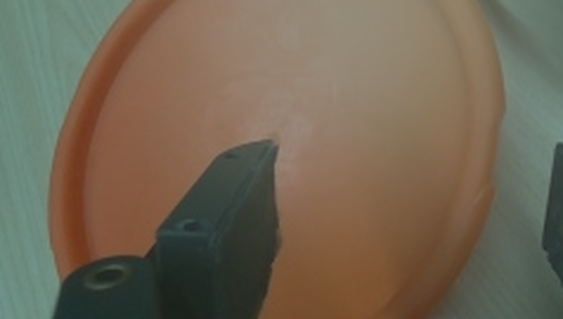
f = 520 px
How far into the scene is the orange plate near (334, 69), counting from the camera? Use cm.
about 15 cm
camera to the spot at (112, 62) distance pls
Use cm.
about 19 cm
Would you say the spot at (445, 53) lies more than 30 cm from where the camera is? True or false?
false
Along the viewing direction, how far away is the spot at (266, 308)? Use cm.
about 15 cm
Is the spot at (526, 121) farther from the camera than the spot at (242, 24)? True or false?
false
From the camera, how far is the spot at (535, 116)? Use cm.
about 13 cm
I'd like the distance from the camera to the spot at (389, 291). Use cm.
about 13 cm
